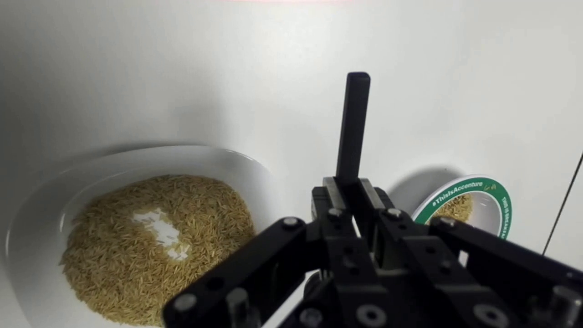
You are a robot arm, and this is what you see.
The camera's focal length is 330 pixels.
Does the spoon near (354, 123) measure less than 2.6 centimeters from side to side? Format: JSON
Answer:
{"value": true}
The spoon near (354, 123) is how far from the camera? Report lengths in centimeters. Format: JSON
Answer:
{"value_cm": 15.9}
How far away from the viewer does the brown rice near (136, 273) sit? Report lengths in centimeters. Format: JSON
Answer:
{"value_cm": 28.9}
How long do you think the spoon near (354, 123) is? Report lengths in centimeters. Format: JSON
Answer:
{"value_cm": 5.5}
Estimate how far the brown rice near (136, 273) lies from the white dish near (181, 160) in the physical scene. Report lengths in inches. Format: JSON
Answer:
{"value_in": 4.3}
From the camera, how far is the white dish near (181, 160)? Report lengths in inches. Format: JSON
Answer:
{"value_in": 10.9}
